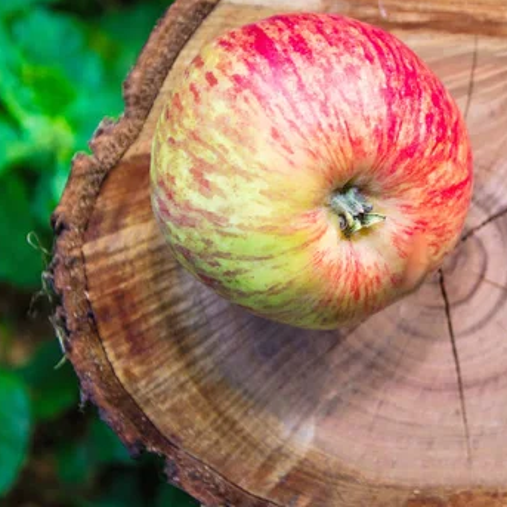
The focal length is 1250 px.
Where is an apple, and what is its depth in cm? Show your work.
Pixel: (311, 170)
Edges: (157, 135), (467, 203)
Size in the image = √((467 − 157)² + (203 − 135)²) = 317 px
True size ≈ 7.6 cm
Depth = focal length × true size / size in the image = 1250 × 7.6 / 317 = 30.0 cm
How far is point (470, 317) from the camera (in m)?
0.346
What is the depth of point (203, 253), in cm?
29.9
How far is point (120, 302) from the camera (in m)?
0.332
